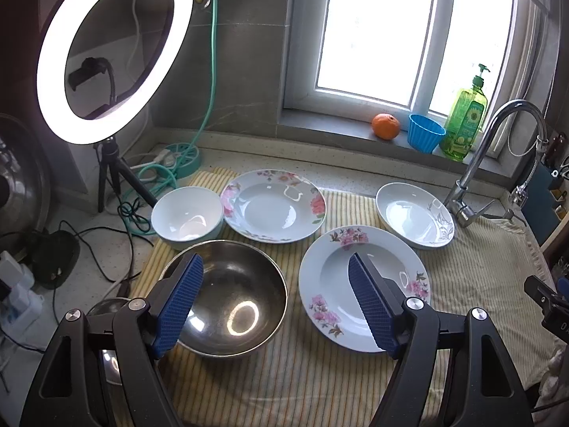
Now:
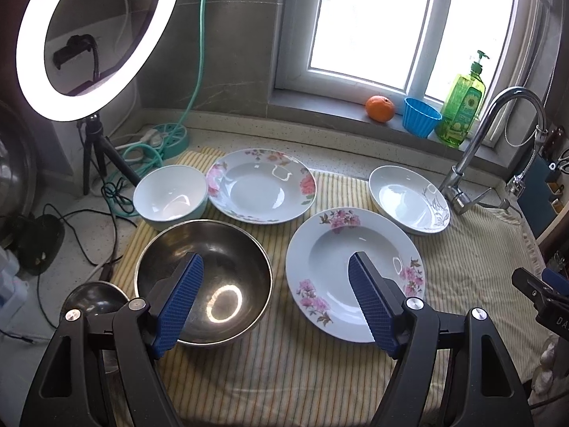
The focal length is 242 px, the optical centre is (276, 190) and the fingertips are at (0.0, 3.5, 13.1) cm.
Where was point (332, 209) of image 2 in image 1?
[341, 227]
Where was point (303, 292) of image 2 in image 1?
[315, 306]
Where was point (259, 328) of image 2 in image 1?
[274, 341]
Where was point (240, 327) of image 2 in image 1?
[257, 341]
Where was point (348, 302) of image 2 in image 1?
[358, 315]
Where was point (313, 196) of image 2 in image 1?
[323, 216]
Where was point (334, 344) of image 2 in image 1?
[344, 354]
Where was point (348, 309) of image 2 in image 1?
[357, 322]
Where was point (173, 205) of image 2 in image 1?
[189, 225]
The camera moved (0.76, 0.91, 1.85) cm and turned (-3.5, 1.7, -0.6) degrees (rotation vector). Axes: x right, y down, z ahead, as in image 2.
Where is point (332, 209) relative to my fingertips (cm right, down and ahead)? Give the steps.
In image 1: (341, 227)
Lens distortion: small
Corrected for the turn = (341, 227) rotated by (3.5, -1.7, 0.6) degrees = (333, 212)
Disparity in y = 212 - 209 = 3 px, too small to triangulate
Depth: about 35.7 cm
Right of the camera = (x - centre x) * depth / focal length = (332 - 276) * 35.7 / 242 = 8.3 cm
Down from the camera = (y - centre y) * depth / focal length = (209 - 190) * 35.7 / 242 = 2.8 cm
From the fingertips = (right, down, depth) - fingertips = (8.3, 2.8, 35.7) - (0.0, 3.5, 13.1) = (8.3, -0.7, 22.6) cm
Between the fingers? no
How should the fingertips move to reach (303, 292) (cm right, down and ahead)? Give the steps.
In image 1: (315, 306)
Lens distortion: too large to triangulate
Depth: about 26.6 cm
Right of the camera: about 3.1 cm
Down from the camera: about 12.0 cm
From the fingertips = (right, down, depth) - fingertips = (3.1, 12.0, 26.6) - (0.0, 3.5, 13.1) = (3.1, 8.5, 13.5) cm
Between the fingers? no
